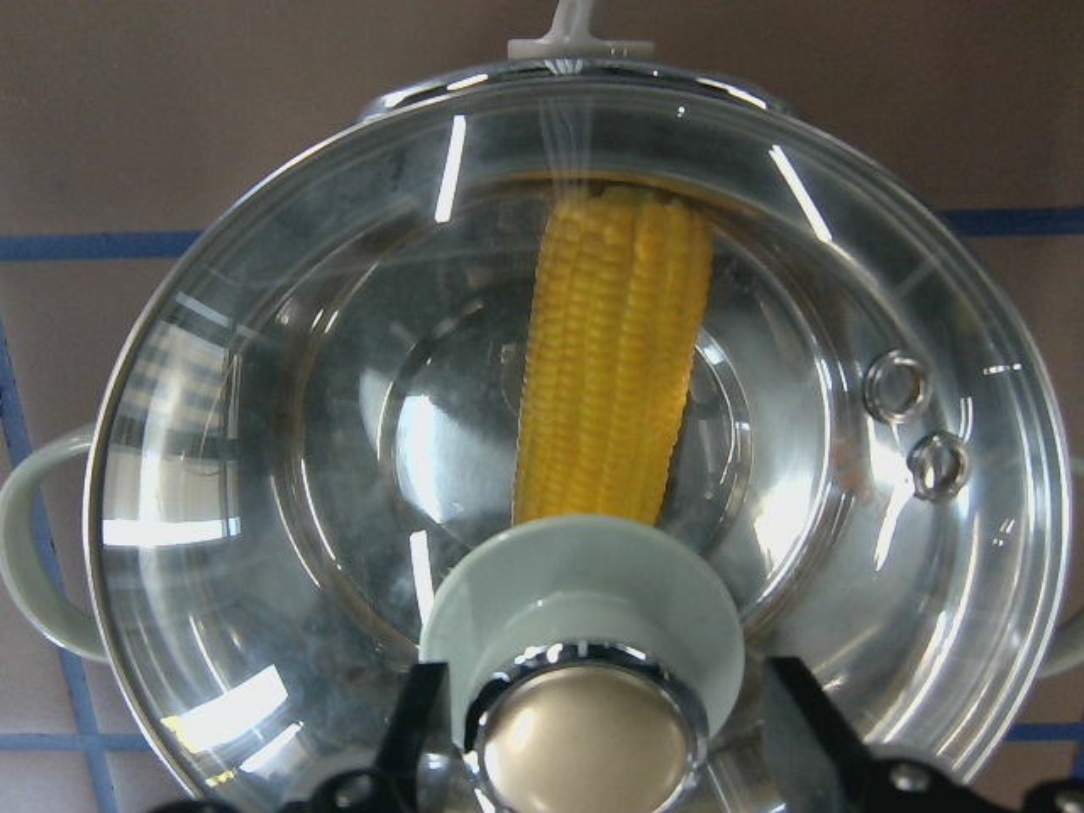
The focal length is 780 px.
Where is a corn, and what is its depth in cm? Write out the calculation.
Location: (622, 271)
Endpoints: (526, 348), (689, 368)
Size in pixels = sqrt((689 - 526)^2 + (368 - 348)^2) = 164 px
Physical size: about 4.8 cm
Distance = focal length * physical size / size in pixels = 780 * 4.8 / 164 = 22.8 cm
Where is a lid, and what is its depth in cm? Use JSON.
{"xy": [302, 458], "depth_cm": 26.2}
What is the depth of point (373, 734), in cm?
12.3
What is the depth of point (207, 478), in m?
0.210
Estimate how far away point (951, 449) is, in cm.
20.2
